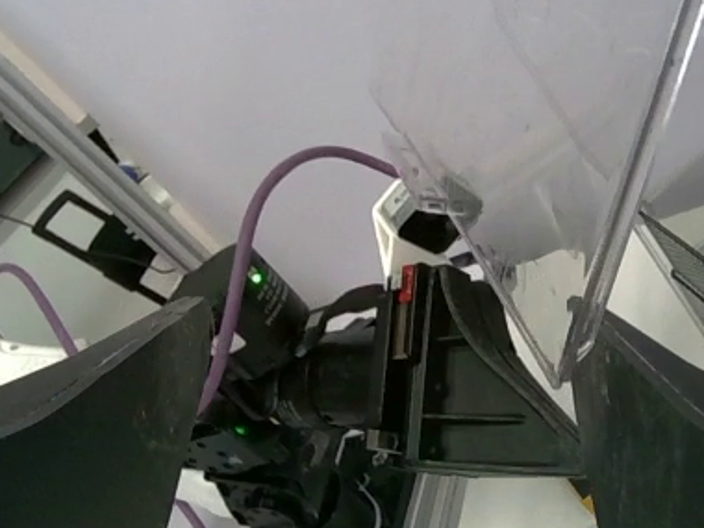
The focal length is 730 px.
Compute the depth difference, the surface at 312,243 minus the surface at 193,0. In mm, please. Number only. 191
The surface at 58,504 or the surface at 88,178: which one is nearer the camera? surface at 58,504
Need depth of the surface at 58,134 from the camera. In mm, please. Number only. 767
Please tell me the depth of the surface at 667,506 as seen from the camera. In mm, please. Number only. 88
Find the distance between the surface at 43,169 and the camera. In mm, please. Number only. 2469
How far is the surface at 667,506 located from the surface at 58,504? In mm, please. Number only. 74
